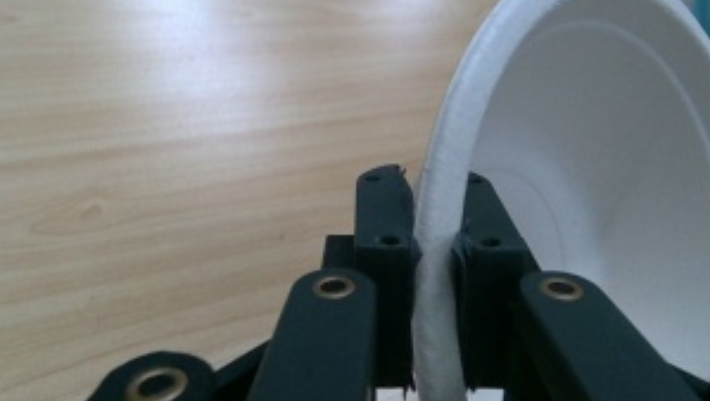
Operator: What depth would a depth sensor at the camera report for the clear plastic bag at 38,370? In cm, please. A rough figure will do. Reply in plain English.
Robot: I don't see the clear plastic bag anywhere in the frame.
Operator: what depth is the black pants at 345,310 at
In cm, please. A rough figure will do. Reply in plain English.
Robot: The camera can't see the black pants from here.
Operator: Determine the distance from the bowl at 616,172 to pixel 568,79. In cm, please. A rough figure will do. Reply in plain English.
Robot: Pixel 568,79 lies at a distance from the bowl at 616,172 of about 4 cm.
